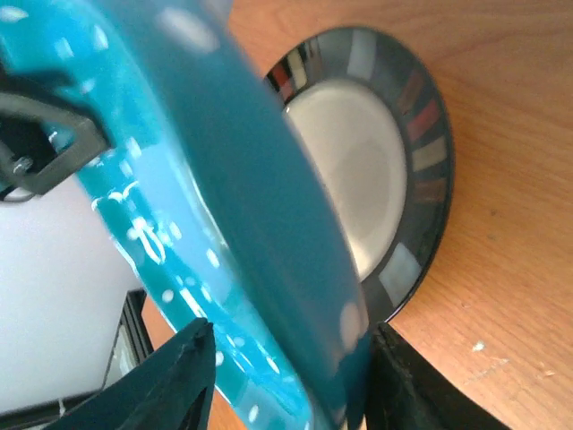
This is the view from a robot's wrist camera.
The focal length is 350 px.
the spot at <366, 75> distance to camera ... 24.9 cm
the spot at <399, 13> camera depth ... 24.5 cm
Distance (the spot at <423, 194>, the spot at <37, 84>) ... 20.4 cm
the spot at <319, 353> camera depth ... 7.1 cm
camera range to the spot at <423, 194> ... 20.7 cm
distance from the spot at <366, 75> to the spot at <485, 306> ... 16.9 cm
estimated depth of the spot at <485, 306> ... 19.0 cm
